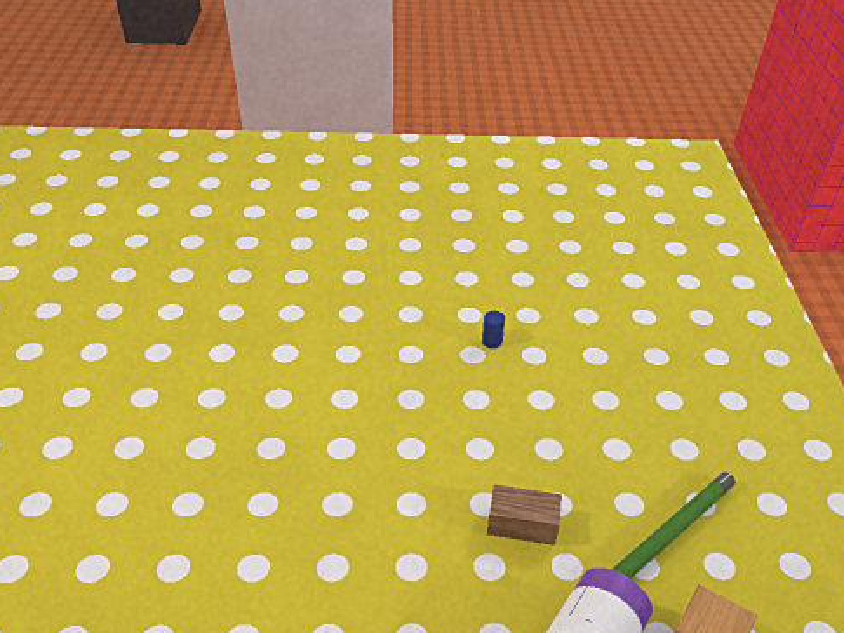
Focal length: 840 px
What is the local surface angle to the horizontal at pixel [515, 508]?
Roughly 1 deg
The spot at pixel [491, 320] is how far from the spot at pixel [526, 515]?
Roughly 182 millimeters
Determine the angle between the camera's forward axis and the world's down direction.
Roughly 50 deg
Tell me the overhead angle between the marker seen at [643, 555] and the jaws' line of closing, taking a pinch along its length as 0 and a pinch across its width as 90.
Roughly 42 deg
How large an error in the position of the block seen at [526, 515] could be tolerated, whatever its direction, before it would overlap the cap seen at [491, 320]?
Roughly 153 millimeters
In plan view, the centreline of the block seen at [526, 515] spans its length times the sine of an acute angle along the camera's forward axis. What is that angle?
Roughly 10 deg
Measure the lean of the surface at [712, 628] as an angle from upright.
Roughly 90 deg
